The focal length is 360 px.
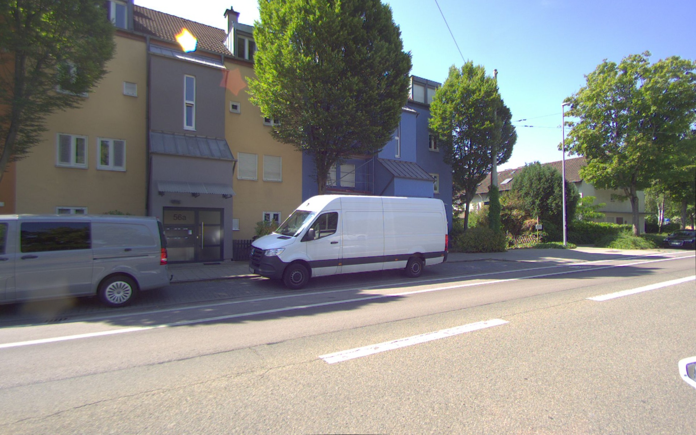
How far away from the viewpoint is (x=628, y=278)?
374 inches

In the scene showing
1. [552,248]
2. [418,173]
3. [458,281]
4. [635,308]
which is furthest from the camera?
[552,248]

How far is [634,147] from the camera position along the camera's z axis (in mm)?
28927

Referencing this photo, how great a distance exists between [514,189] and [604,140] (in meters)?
8.53

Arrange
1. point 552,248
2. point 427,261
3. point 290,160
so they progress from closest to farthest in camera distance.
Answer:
point 427,261
point 290,160
point 552,248

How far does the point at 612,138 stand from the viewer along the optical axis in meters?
29.8

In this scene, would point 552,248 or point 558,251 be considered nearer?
point 558,251

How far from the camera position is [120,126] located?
1459 centimetres

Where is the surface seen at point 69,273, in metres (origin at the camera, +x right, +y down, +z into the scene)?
(-5.74, 1.05, 7.28)

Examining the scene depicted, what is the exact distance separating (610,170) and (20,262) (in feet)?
110

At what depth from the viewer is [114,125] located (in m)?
14.5

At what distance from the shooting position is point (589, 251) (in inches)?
854

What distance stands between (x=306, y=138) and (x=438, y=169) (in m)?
12.0

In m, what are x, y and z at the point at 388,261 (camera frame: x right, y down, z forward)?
(1.22, 1.28, 11.59)

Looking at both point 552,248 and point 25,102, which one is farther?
point 552,248

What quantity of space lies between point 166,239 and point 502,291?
7708 millimetres

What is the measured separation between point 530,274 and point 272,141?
13009mm

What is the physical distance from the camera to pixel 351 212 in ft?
35.6

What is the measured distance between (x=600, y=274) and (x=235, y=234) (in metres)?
14.5

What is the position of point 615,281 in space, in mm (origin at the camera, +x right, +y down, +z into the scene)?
(6685, 1481, 9008)

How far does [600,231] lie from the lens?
110 ft

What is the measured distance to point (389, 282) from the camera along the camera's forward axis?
34.1ft
